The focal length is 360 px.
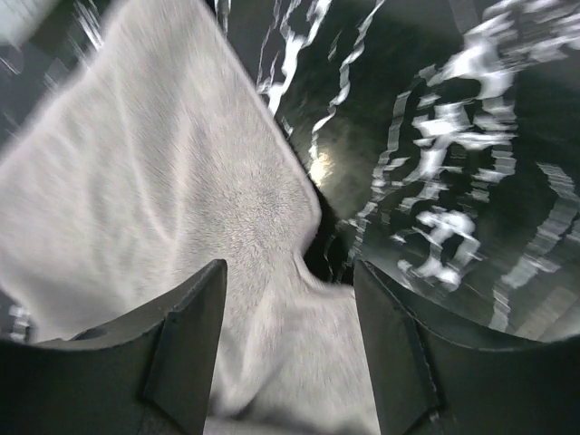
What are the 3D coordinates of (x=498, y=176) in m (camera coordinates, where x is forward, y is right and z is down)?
(0.181, 0.106, -0.023)

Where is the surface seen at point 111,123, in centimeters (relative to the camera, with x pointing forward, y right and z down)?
(27.7, -14.4, -7.7)

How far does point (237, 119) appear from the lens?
23.4cm

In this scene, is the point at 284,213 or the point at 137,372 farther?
the point at 284,213

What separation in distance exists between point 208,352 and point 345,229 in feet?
0.401

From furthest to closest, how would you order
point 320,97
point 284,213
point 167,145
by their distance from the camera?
point 167,145 → point 284,213 → point 320,97

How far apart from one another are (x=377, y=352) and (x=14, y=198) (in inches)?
14.94

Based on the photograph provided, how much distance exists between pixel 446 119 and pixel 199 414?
17.6cm

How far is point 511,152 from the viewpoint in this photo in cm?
17.8

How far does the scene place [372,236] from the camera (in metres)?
0.212

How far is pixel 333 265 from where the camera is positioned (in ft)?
0.735

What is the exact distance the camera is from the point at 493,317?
7.58 inches

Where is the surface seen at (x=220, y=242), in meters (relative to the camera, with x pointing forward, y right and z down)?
(0.254, -0.052, 0.015)

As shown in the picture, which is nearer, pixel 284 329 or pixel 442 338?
pixel 442 338

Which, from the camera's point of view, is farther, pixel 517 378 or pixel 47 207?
pixel 47 207

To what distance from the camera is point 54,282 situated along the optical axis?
335 mm

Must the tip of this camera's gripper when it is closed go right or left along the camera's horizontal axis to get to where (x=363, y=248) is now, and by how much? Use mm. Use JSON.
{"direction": "right", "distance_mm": 44}

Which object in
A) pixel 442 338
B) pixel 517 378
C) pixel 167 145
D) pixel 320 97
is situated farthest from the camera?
pixel 167 145

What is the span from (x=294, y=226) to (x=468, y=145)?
110 mm

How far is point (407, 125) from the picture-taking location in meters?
0.195

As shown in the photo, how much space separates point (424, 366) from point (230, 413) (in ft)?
0.816

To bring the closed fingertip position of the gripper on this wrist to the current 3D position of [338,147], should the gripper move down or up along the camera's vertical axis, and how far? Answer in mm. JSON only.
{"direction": "up", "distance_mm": 63}

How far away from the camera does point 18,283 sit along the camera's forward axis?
35.8cm

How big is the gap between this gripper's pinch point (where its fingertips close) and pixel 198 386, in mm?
59

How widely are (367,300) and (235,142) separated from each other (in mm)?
153

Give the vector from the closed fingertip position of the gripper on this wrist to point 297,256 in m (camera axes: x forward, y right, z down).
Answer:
(0.084, 0.004, 0.004)

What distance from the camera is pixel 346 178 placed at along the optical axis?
8.36 inches
